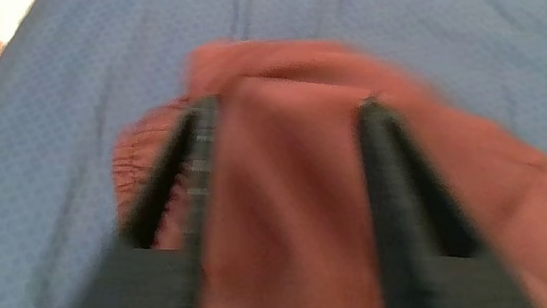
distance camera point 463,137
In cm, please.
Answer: 27.9
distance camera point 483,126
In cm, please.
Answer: 29.1
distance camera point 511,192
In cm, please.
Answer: 27.0
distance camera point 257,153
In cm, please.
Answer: 23.1
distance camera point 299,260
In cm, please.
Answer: 21.6
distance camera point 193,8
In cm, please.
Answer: 32.4
